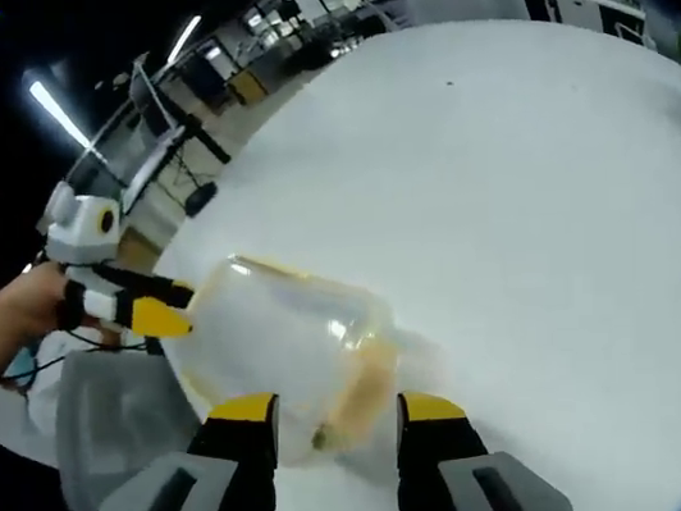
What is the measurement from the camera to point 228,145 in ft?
10.961

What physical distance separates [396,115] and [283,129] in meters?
0.298

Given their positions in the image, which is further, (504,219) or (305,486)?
(504,219)

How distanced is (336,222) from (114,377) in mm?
361

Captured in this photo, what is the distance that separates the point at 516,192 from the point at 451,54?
463 millimetres

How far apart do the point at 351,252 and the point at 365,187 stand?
0.299 feet

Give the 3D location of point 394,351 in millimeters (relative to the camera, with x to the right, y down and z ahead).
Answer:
(41, 72, 192)

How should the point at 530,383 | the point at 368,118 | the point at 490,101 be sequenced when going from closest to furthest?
the point at 530,383
the point at 490,101
the point at 368,118

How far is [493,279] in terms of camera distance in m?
0.184

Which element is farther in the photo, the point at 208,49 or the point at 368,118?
the point at 208,49

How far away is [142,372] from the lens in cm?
28.6

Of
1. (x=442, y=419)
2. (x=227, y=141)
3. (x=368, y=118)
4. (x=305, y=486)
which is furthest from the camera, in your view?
(x=227, y=141)

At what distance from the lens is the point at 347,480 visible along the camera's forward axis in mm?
150

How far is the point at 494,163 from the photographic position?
9.44 inches

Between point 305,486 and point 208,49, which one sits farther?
point 208,49

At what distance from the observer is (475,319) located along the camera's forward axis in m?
0.176

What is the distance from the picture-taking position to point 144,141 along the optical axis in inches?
147.90

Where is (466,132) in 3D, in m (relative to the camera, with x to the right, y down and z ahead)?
(0.155, -0.153, 0.284)

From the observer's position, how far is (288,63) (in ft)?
12.599

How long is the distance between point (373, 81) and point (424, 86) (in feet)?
0.531

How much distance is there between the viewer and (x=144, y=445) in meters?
0.180

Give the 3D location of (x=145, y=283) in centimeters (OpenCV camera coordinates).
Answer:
(-20.0, 2.7, 22.5)

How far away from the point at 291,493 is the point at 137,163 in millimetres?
5613
